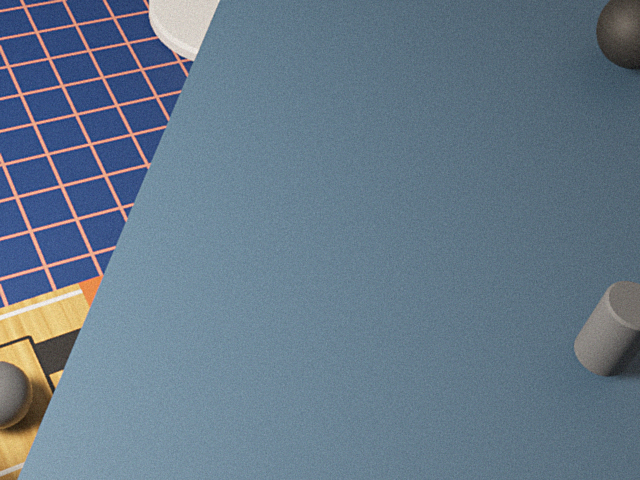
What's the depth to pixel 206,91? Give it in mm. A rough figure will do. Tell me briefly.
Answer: In camera coordinates, pixel 206,91 has a depth of 477 mm.
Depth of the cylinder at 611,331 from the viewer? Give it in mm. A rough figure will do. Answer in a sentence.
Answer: The camera sees the cylinder at 611,331 at a depth of 393 mm.
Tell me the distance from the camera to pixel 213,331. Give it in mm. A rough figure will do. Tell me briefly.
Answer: The camera is separated from pixel 213,331 by 398 mm.
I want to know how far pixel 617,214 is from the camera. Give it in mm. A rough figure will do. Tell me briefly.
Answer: In camera coordinates, pixel 617,214 has a depth of 471 mm.
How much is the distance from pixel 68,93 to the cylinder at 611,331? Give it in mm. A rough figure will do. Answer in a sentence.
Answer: The cylinder at 611,331 lies at a distance from pixel 68,93 of about 530 mm.
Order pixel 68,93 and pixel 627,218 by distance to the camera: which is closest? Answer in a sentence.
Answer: Comparing how far pixel 68,93 and pixel 627,218 are from the camera, the nearer is pixel 627,218.
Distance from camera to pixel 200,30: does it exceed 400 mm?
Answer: yes
